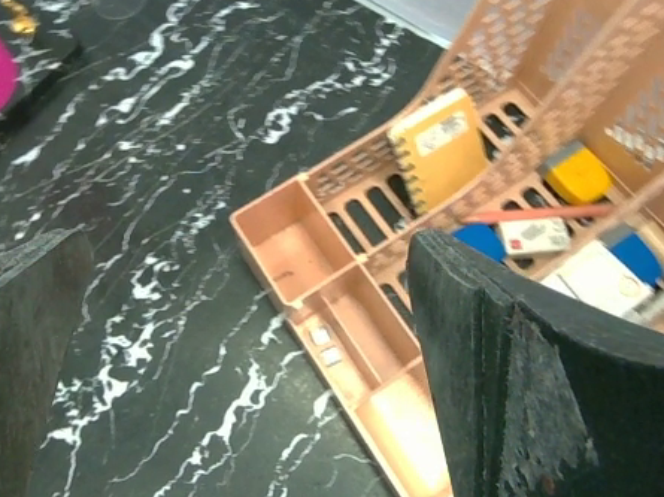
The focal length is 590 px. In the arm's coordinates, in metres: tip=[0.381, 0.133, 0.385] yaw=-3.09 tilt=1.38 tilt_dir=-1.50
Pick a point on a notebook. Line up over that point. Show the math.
Notebook: pixel (437, 142)
Going straight down, the gripper lands at: (290, 413)
Error right in the picture ≈ 0.132 m
Error up in the picture ≈ 0.201 m
Picture right, in the arm's axes = (cos(yaw), sin(yaw)) = (cos(-3.09), sin(-3.09)) = (-0.999, -0.052)
Picture up, in the arm's axes = (-sin(yaw), cos(yaw)) = (0.052, -0.999)
Move = error right * picture right + error up * picture up = 0.132 * (-0.999, -0.052) + 0.201 * (0.052, -0.999) = (-0.121, -0.208) m
Goal = tip + move = (0.381, 0.133) + (-0.121, -0.208) = (0.260, -0.075) m
Length of the move = sqrt((-0.121)^2 + (-0.208)^2) = 0.241 m
Lined up already (within 0.02 m)? 0.241 >= 0.02, so no
